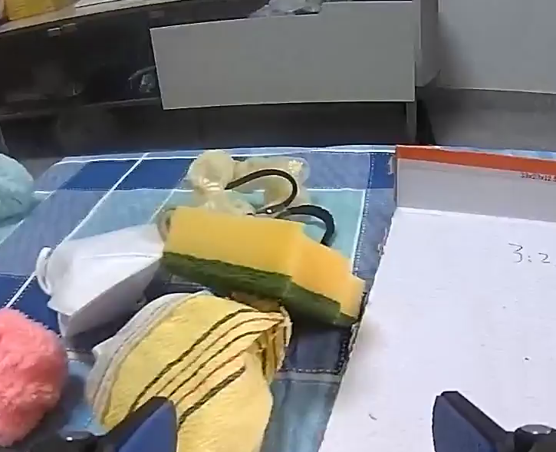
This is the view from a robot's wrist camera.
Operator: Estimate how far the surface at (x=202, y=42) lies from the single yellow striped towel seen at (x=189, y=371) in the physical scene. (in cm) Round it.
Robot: 115
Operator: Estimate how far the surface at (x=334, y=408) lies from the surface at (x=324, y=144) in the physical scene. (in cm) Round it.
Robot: 130
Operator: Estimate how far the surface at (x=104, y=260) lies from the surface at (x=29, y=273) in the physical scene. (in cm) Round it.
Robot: 12
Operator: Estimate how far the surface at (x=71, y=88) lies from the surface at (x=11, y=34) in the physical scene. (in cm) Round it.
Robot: 25
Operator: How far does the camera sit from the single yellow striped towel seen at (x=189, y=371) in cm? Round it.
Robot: 21
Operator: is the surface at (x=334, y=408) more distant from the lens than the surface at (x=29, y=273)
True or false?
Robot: False.
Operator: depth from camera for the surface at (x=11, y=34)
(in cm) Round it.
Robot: 144
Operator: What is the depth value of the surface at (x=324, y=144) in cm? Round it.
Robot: 152
